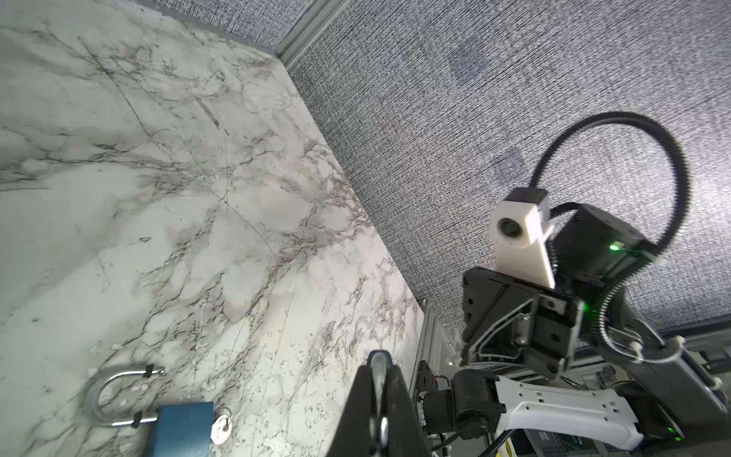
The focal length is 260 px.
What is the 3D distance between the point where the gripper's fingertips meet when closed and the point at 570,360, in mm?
215

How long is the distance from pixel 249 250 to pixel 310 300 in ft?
0.36

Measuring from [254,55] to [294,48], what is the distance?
0.14 m

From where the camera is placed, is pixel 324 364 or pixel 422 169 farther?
pixel 422 169

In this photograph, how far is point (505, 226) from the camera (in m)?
0.22

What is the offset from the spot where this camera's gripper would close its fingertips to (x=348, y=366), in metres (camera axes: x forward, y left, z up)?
(0.296, 0.042, -0.137)

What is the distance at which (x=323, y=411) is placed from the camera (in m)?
0.32

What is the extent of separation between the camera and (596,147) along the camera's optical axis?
1.751 ft

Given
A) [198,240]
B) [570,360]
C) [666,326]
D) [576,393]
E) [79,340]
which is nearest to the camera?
[79,340]

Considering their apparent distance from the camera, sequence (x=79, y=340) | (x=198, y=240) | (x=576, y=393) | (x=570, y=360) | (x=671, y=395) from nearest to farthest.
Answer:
(x=79, y=340)
(x=570, y=360)
(x=198, y=240)
(x=671, y=395)
(x=576, y=393)

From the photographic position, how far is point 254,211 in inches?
14.15

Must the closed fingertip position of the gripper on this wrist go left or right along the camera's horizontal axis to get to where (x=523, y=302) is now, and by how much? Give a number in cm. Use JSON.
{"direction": "right", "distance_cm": 12.5}

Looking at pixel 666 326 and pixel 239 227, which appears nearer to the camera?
pixel 239 227

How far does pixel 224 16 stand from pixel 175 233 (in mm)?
437

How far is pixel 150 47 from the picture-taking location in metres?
0.33

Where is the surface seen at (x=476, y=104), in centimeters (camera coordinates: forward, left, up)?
(57.1, -22.4, 27.0)

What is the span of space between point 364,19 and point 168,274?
2.047 ft

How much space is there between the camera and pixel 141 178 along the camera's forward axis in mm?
259

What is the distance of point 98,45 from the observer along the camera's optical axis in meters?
0.28

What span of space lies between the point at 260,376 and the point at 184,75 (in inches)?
15.10

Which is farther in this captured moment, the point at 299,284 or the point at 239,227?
the point at 299,284

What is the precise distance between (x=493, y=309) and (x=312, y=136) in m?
0.51

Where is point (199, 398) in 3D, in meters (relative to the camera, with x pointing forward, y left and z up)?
(0.228, 0.158, -0.137)

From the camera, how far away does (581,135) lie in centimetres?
53.5

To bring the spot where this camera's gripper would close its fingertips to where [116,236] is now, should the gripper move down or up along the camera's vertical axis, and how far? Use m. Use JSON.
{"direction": "up", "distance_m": 0.049}

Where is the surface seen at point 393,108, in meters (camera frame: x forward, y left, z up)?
(0.624, -0.041, 0.287)

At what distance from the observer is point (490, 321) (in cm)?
21.0
